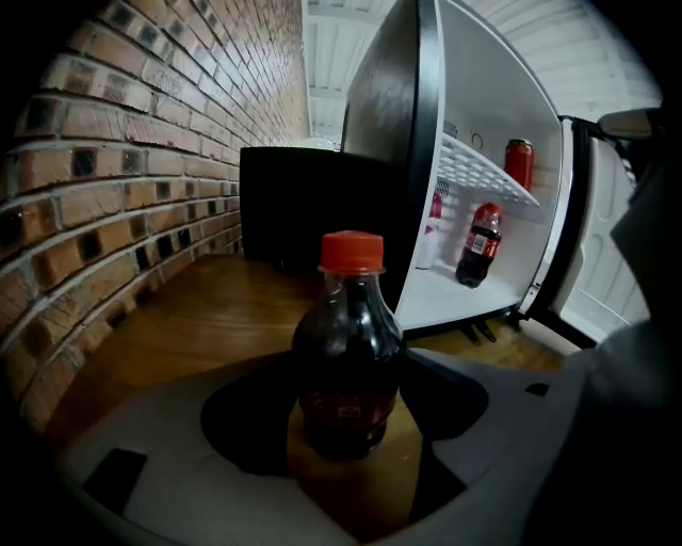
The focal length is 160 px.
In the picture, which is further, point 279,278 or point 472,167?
point 279,278

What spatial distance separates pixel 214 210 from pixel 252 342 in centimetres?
47.6

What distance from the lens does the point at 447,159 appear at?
6.94 inches

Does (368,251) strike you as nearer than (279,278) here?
Yes

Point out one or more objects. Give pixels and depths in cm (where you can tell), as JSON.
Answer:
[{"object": "small cola bottle", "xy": [347, 353], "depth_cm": 8.0}, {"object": "wooden floor", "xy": [204, 319], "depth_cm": 19.9}, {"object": "wire shelf", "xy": [480, 170]}]

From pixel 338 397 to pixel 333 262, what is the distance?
82mm

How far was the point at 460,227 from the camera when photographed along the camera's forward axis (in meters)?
0.364

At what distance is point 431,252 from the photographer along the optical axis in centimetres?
29.3

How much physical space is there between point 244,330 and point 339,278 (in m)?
0.197

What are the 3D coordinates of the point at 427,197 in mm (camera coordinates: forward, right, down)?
(105, 63, -55)

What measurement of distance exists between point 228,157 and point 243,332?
1.982 feet

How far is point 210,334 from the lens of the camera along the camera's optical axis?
0.179 metres

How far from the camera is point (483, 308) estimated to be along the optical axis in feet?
0.697

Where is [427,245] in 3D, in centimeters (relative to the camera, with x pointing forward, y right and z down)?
(28.7, 16.3, -4.9)

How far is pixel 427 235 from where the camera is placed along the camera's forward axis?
279 mm

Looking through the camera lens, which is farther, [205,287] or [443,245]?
[443,245]

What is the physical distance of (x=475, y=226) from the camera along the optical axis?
23.4 centimetres

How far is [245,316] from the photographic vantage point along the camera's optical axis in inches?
8.87
